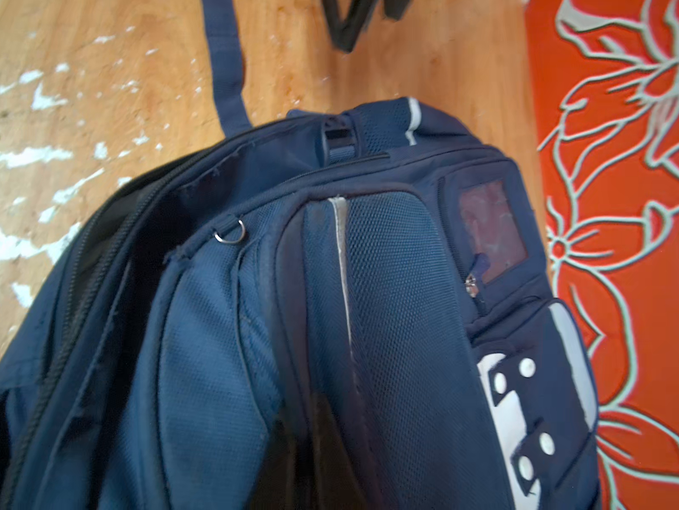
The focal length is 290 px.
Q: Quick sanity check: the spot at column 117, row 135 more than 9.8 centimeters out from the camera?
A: yes
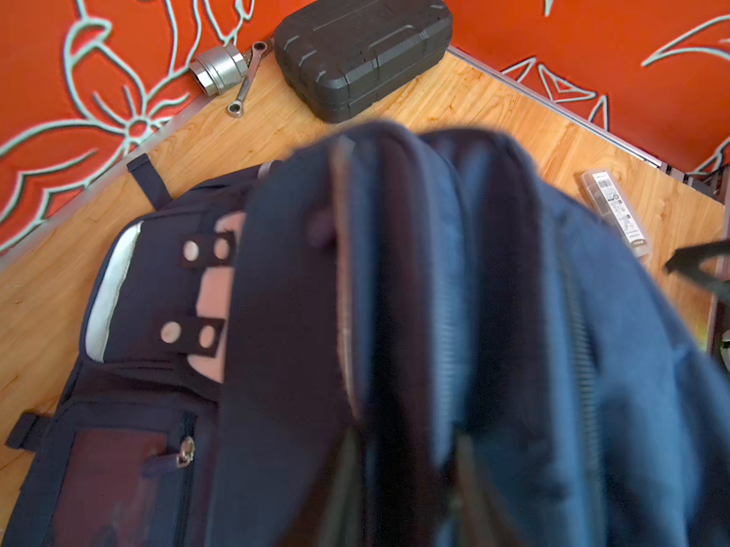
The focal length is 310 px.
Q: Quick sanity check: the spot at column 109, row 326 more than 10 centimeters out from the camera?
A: yes
